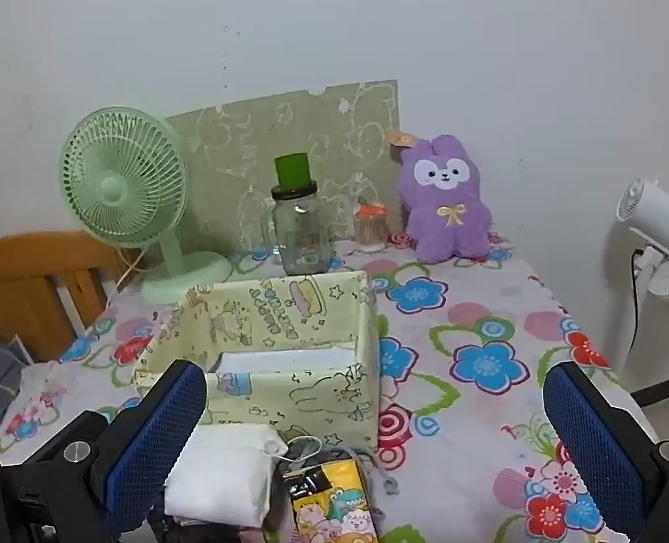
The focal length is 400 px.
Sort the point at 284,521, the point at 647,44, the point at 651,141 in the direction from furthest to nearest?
1. the point at 651,141
2. the point at 647,44
3. the point at 284,521

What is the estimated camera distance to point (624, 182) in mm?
684

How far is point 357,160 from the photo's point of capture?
706mm

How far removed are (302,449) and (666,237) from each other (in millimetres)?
696

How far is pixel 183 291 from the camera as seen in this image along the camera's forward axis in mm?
634

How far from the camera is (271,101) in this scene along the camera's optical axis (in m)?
0.666

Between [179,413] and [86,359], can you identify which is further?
[86,359]

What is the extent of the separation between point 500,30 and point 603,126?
0.289 meters

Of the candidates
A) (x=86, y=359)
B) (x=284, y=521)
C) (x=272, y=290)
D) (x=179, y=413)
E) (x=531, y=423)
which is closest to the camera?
(x=179, y=413)

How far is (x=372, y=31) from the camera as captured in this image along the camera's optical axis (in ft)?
1.977

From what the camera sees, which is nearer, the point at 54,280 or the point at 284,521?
the point at 284,521

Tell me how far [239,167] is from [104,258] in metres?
0.361

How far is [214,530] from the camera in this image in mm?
227

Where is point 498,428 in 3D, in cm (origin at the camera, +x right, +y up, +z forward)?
(13.8, -13.8, 30.9)

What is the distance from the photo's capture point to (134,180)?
501 mm

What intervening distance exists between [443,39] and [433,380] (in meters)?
0.563

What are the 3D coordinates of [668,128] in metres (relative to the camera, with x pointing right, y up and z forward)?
(0.730, 0.310, 0.621)

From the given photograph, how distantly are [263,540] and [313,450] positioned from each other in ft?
0.273

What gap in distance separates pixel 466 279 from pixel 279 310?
27.5 centimetres

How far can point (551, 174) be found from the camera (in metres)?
0.691

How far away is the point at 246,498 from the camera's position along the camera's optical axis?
23.3 centimetres

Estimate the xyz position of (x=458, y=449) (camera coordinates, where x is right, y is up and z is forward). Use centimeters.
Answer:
(9.9, -14.9, 30.1)
